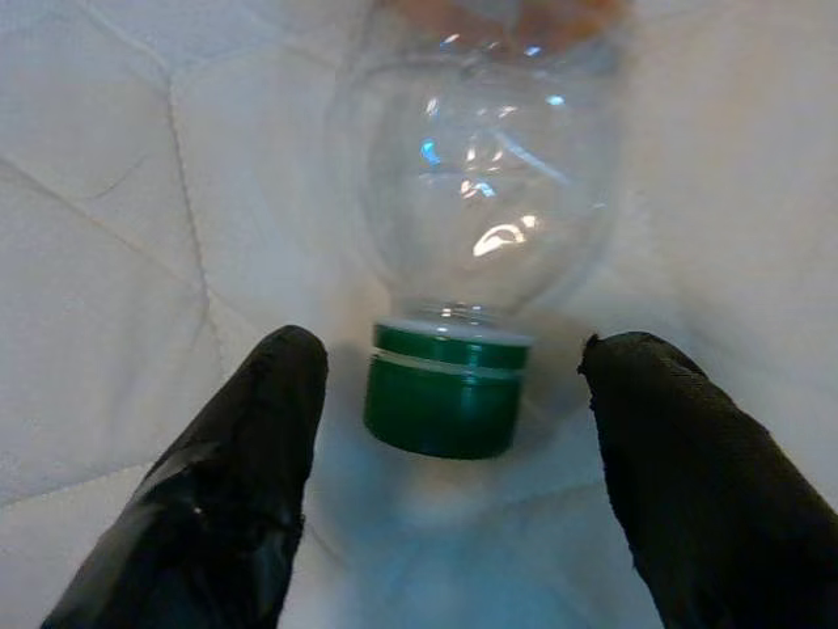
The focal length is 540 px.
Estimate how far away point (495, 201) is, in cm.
10.6
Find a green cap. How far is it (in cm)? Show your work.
Position in the image: (445, 388)
Edges: (370, 379), (519, 401)
Size in pixels = √((519 - 370)² + (401 - 379)²) = 151 px
Physical size ≈ 2.8 cm
Distance = focal length · physical size / size in pixels = 540 · 2.8 / 151 = 10.0 cm
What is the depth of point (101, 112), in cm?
12.2
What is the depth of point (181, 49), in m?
0.122
